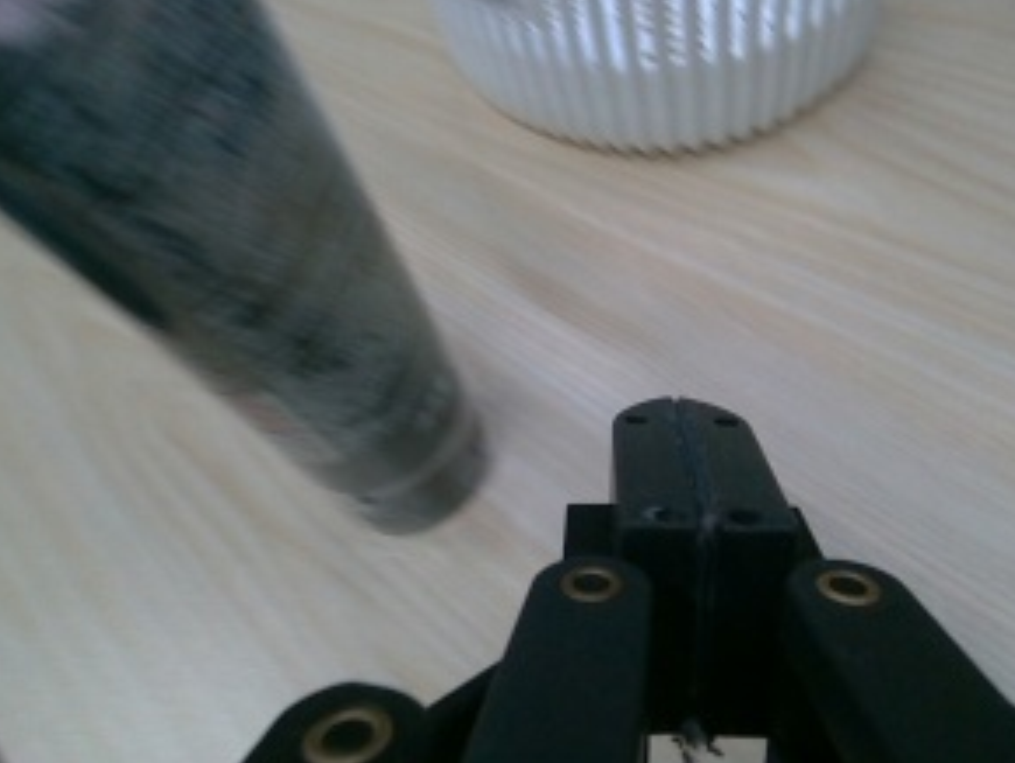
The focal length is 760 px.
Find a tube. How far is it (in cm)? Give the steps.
Pixel: (187, 229)
Edges: (115, 298), (298, 77)
Size in pixels = √((298 - 115)² + (298 - 77)²) = 287 px
Actual size ≈ 3.7 cm
Distance from the camera = focal length · actual size / size in pixels = 760 · 3.7 / 287 = 9.8 cm
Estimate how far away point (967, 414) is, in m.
0.168
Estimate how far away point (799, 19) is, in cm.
19.6
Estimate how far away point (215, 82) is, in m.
0.087
